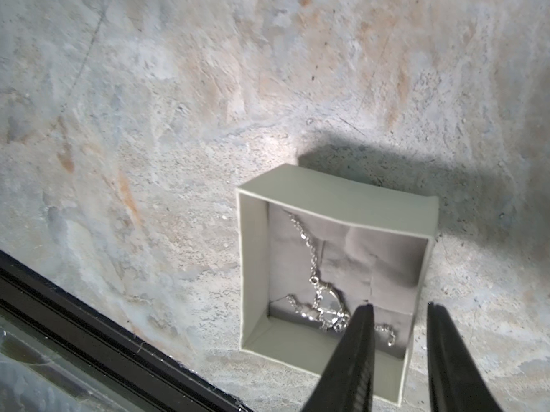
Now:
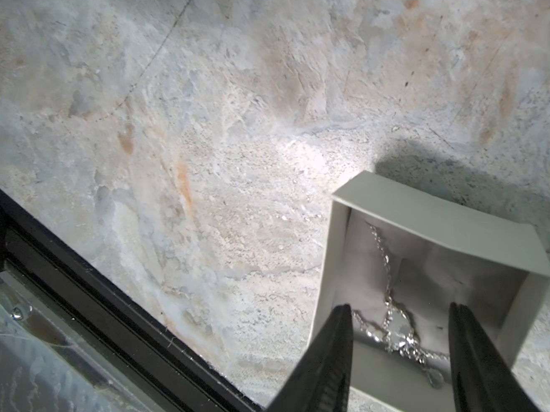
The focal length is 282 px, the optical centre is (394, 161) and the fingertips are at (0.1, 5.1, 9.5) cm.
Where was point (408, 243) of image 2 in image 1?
[325, 226]
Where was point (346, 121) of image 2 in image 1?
[265, 119]
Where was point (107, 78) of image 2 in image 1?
[37, 101]
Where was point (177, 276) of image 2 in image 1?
[136, 284]
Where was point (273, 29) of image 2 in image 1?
[184, 37]
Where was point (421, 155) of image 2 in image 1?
[336, 144]
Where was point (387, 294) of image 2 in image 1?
[313, 275]
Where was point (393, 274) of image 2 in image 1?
[317, 257]
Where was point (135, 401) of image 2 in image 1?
[116, 407]
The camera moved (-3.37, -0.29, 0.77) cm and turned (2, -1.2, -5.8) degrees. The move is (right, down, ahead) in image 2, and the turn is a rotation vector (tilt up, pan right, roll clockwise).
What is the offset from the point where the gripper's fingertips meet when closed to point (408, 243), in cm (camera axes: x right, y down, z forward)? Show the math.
Same point in image 1: (325, 226)
Lens distortion: small
With the camera's turn undone = (325, 226) rotated by (-2, 1.2, 5.8) degrees = (324, 229)
Shift in x = 324 − 408 = -84 px
Pixels from centre = 324 − 394 = -70 px
Depth = (focal length × move right − pixels from centre × move ahead) / shift = (282 × (-3.37) − (-70) × 0.77) / (-84) = (-950.34 − (-53.9)) / (-84) = -896.44 / (-84) = 10.7 cm
Right of the camera ≈ 0.5 cm
Down from the camera ≈ 2.9 cm
From the fingertips = (right, down, depth) − fingertips = (0.5, 2.9, 10.7) − (0.1, 5.1, 9.5) = (0.4, -2.2, 1.2) cm
Between the fingers? no
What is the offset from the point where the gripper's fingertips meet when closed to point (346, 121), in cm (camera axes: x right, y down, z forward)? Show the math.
Same point in image 1: (265, 119)
Lens distortion: small
With the camera's turn undone = (265, 119) rotated by (-2, 1.2, 5.8) degrees = (277, 117)
Shift in x = 277 − 346 = -69 px
Pixels from centre = 277 − 394 = -117 px
Depth = (focal length × move right − pixels from centre × move ahead) / shift = (282 × (-3.37) − (-117) × 0.77) / (-69) = (-950.34 − (-90.09)) / (-69) = -860.25 / (-69) = 12.5 cm
Right of the camera = (x − centre x) × depth / focal length = (346 − 394) × 12.5 / 282 = -2.1 cm
Down from the camera = (y − centre y) × depth / focal length = (121 − 161) × 12.5 / 282 = -1.8 cm
From the fingertips = (right, down, depth) − fingertips = (-2.1, -1.8, 12.5) − (0.1, 5.1, 9.5) = (-2.2, -6.9, 3.0) cm
Between the fingers? no
